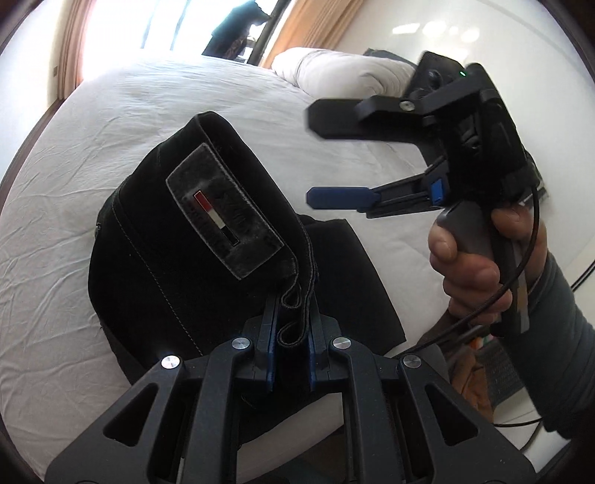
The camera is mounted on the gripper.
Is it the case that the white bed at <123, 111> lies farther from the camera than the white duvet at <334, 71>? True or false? False.
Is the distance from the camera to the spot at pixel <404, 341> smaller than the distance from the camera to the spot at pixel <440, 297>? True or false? True.
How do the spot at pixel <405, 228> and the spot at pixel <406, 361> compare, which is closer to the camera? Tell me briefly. the spot at pixel <406, 361>
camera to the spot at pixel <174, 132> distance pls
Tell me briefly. I'd say 43.5 cm.
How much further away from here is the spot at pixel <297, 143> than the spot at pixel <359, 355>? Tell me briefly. The gap is 59.5 cm.
